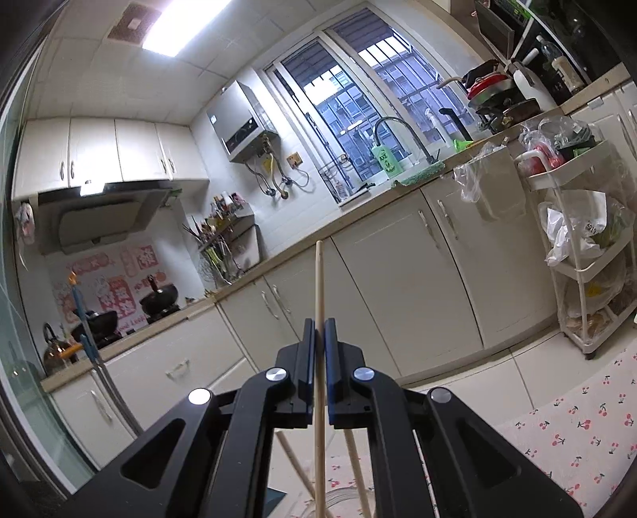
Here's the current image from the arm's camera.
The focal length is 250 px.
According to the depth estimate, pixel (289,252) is 1.0 m from the camera.
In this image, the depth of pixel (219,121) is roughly 1.4 m.
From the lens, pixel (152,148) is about 1.3 m away.
